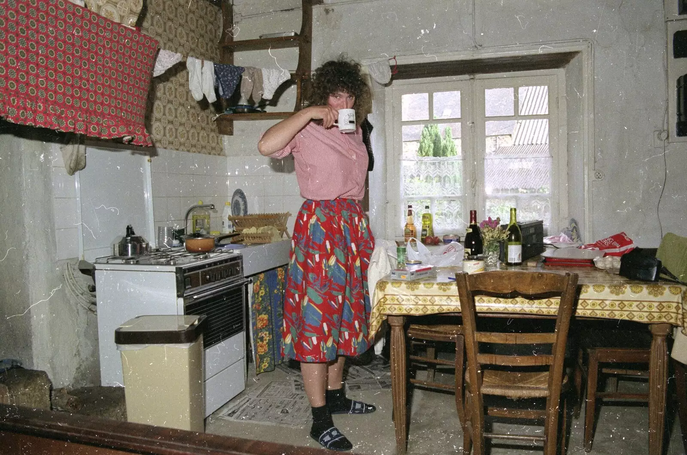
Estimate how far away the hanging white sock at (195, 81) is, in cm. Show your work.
Edges: (194, 57), (196, 100)
Physical size ≈ 28.6 cm
Size in the image = √((196 - 194)² + (100 - 57)²) = 43 px
Focal length ≈ 510 px
Depth = focal length × physical size / size in the image = 510 × 28.6 / 43 = 339.2 cm
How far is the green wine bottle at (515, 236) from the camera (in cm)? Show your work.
Edges: (513, 207), (513, 265)
Physical size ≈ 27.4 cm
Size in the image = 265 - 207 = 58 px
Depth = focal length × physical size / size in the image = 510 × 27.4 / 58 = 240.9 cm
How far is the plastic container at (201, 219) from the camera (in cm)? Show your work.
Edges: (200, 200), (200, 232)
Physical size ≈ 23.5 cm
Size in the image = 232 - 200 = 32 px
Depth = focal length × physical size / size in the image = 510 × 23.5 / 32 = 374.5 cm
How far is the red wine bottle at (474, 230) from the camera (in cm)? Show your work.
Edges: (473, 209), (473, 255)
Physical size ≈ 24.3 cm
Size in the image = 255 - 209 = 46 px
Depth = focal length × physical size / size in the image = 510 × 24.3 / 46 = 269.4 cm
